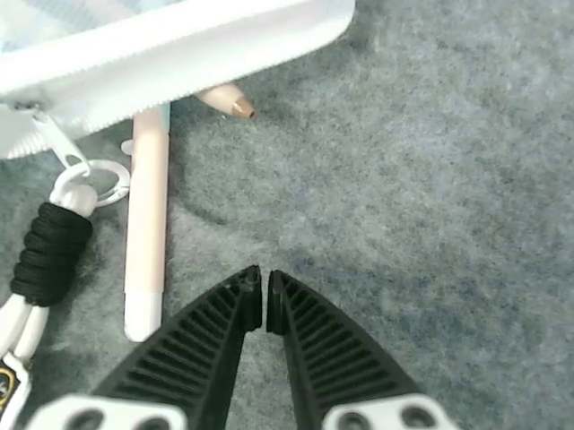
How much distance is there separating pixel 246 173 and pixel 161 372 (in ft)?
0.256

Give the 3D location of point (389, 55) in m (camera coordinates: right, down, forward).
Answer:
(0.036, -0.061, 0.154)

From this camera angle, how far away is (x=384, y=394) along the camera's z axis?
8.3 centimetres

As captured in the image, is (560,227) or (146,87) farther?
(560,227)

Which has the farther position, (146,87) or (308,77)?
(308,77)

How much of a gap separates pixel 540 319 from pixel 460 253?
3.4 centimetres

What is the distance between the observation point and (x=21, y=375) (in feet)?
0.408

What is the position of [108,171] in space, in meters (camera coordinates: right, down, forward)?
(-0.068, -0.016, 0.147)

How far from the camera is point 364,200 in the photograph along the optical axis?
146 millimetres

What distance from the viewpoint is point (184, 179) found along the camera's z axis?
5.77 inches

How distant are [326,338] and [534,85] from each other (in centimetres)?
12.6

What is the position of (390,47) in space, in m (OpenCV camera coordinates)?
(0.036, -0.064, 0.155)

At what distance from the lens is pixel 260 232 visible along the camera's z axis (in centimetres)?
14.3

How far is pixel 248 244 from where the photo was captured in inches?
5.62

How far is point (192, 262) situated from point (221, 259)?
0.010 m

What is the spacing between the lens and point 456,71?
0.154 meters

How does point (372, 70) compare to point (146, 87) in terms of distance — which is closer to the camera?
point (146, 87)

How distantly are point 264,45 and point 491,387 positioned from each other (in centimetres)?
13.4

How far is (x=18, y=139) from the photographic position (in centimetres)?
12.1

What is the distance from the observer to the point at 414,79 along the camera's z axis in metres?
0.153

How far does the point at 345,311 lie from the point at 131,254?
0.075m
